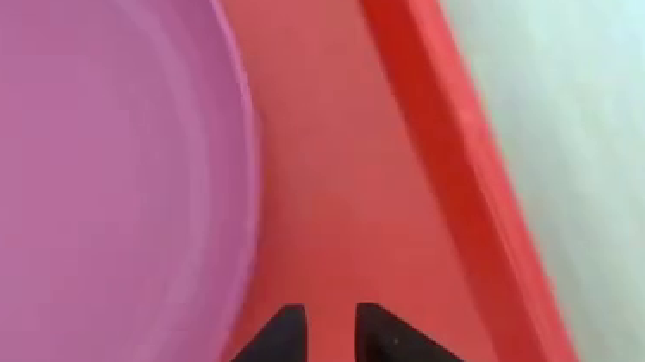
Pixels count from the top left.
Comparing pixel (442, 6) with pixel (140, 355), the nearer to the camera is pixel (140, 355).
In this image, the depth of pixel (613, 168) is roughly 21.4 centimeters.
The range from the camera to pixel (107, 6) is 19.5 centimeters.
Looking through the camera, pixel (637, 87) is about 21.7 centimeters away.
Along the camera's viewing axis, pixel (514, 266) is 19.0 centimeters out.
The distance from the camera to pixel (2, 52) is 20.0 centimeters.
